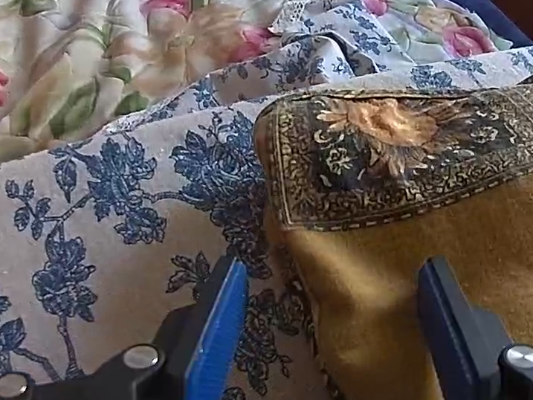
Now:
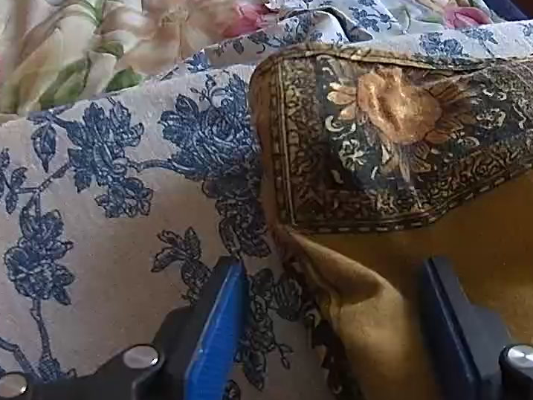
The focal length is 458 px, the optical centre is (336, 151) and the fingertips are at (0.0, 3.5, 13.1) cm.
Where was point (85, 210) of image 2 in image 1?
[106, 237]
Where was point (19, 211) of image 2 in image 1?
[45, 238]
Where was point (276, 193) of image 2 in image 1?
[275, 211]
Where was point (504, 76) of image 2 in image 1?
[496, 99]
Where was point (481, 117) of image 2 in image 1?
[475, 134]
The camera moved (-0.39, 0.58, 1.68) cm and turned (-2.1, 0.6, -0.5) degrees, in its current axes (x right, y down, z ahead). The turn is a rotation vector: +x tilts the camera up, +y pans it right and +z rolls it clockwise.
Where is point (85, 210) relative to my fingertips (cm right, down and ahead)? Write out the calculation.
Match in image 1: (106, 237)
Lens distortion: significant, but it mostly cancels in the depth
With the camera's turn undone = (106, 237) rotated by (2.1, -0.6, 0.5) degrees = (101, 218)
Shift in x = 101 − 85 = 16 px
Pixels from centre = 101 − 336 = -235 px
Depth = (focal length × move right − pixels from centre × move ahead) / shift = (458 × (-0.39) − (-235) × 1.68) / 16 = (-178.62 − (-394.8)) / 16 = 216.18 / 16 = 13.5 cm
Right of the camera ≈ -8.3 cm
Down from the camera ≈ 2.0 cm
From the fingertips = (right, down, depth) − fingertips = (-8.3, 2.0, 13.5) − (0.0, 3.5, 13.1) = (-8.3, -1.5, 0.4) cm
Would the fingertips close on that exact spot? no
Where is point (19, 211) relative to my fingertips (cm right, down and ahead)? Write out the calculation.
Match in image 1: (45, 238)
Lens distortion: too large to triangulate
Depth by eye ≈ 12.2 cm
Right of the camera ≈ -10.3 cm
Down from the camera ≈ 1.9 cm
From the fingertips = (right, down, depth) − fingertips = (-10.3, 1.9, 12.2) − (0.0, 3.5, 13.1) = (-10.3, -1.6, -0.9) cm
Would the fingertips close on that exact spot? no
